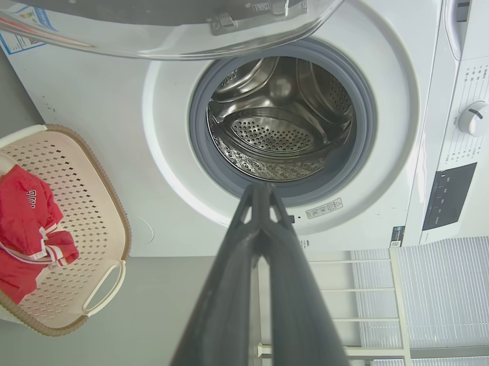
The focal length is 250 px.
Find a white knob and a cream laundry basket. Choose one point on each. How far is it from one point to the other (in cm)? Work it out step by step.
White knob: pixel (476, 118), depth: about 40.5 cm
Cream laundry basket: pixel (48, 149), depth: about 43.5 cm
Offset in the image plane: about 74.1 cm
Depth offset = 43.5 - 40.5 = 3.0 cm
Distance = sqrt(offset in the image plane^2 + depth offset^2) = sqrt(74.1^2 + 3.0^2) = 74.2 cm
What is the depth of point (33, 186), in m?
0.432
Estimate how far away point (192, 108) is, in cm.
45.7
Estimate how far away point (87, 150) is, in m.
0.446
